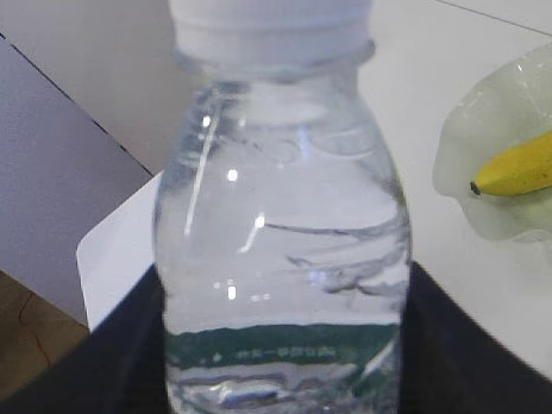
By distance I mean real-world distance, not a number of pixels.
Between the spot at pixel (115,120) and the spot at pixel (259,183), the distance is 143.3 cm.
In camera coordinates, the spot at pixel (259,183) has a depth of 8.8 cm.
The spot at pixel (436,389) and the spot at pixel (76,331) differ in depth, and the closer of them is the spot at pixel (436,389).
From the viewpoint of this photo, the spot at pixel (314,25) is 8.1 cm away.
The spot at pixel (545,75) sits 52.0 cm from the camera.
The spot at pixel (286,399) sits 8.8 cm from the camera.
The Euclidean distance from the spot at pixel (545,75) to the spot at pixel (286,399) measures 51.7 cm.
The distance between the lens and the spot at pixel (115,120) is 144.9 cm.
